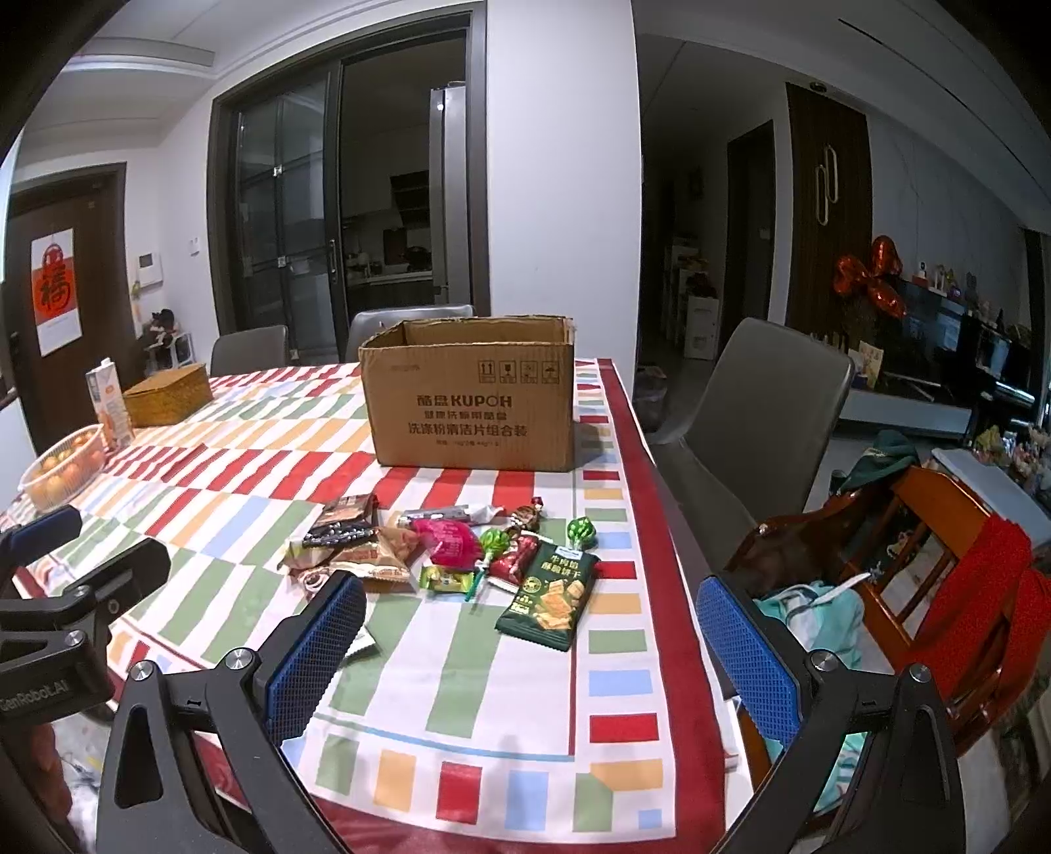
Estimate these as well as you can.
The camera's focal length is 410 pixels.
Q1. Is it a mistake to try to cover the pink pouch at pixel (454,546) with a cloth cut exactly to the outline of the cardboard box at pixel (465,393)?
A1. no

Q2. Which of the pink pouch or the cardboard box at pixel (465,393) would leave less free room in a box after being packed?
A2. the cardboard box

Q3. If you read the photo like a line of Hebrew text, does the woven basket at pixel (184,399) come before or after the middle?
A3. after

